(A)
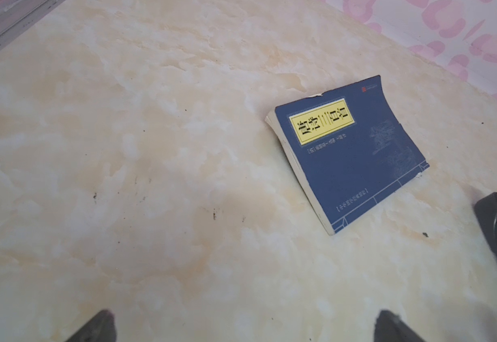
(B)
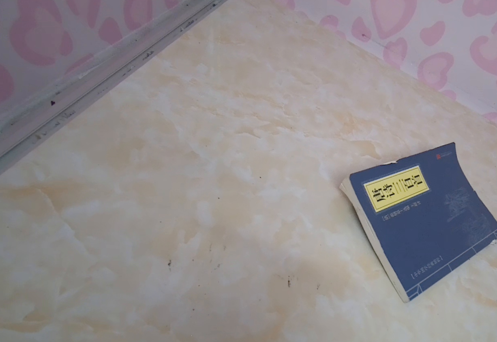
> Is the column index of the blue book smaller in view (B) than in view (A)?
No.
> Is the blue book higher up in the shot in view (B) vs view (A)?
No.
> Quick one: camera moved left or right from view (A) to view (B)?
Left.
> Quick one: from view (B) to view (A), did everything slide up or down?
Up.
